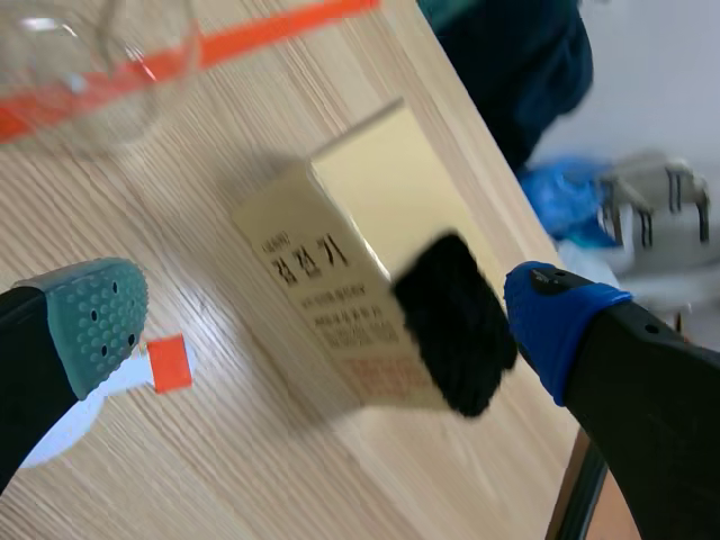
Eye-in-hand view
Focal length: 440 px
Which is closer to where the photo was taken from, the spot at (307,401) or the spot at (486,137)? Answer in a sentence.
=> Looking at the spot at (307,401) and the spot at (486,137), what sits nearer the lens is the spot at (307,401).
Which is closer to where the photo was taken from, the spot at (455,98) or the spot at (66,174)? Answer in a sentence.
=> Looking at the spot at (455,98) and the spot at (66,174), what sits nearer the lens is the spot at (66,174).
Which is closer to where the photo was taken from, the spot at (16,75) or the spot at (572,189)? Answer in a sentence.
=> Looking at the spot at (16,75) and the spot at (572,189), what sits nearer the lens is the spot at (16,75).
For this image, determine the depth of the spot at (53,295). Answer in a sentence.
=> From the viewpoint of this photo, the spot at (53,295) is 8.0 centimeters away.
